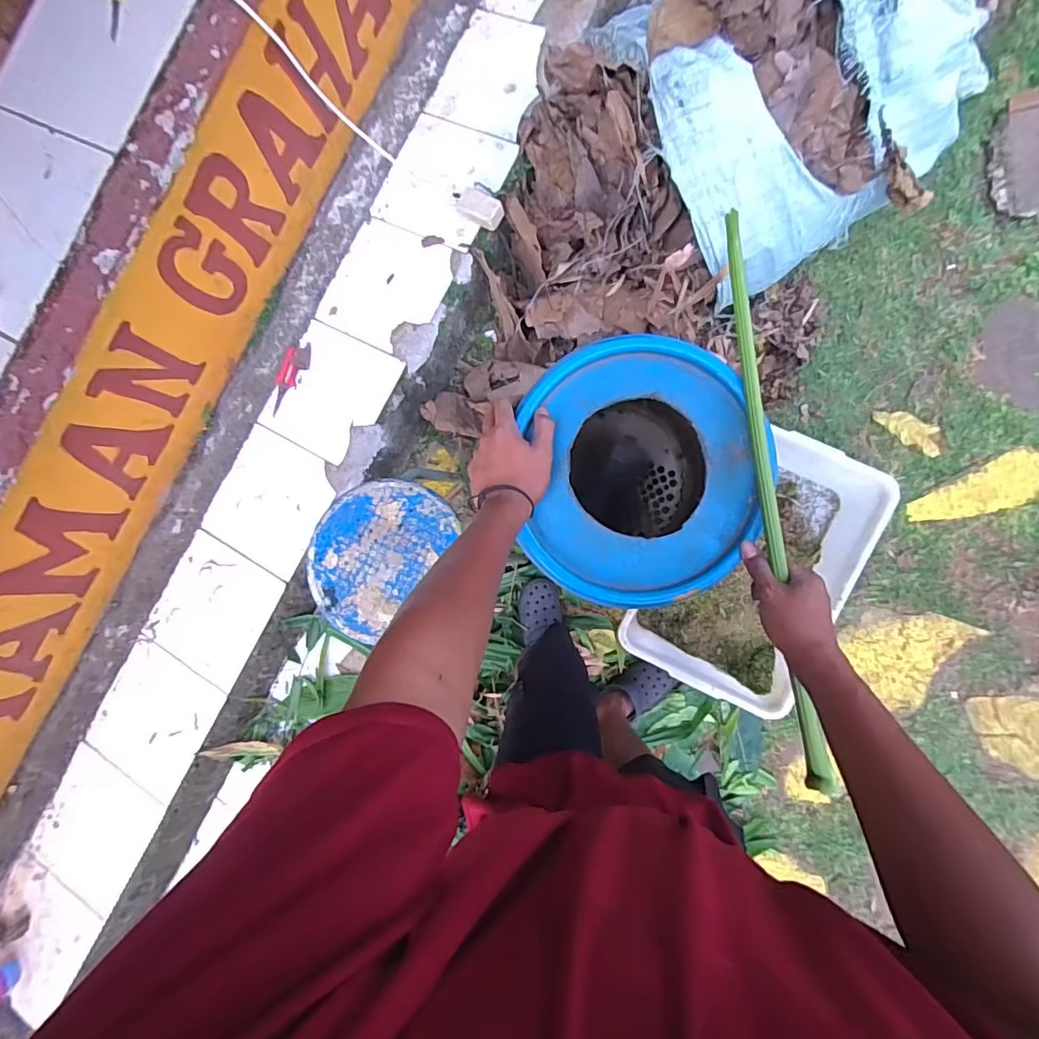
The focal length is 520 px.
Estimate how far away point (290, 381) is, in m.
1.383
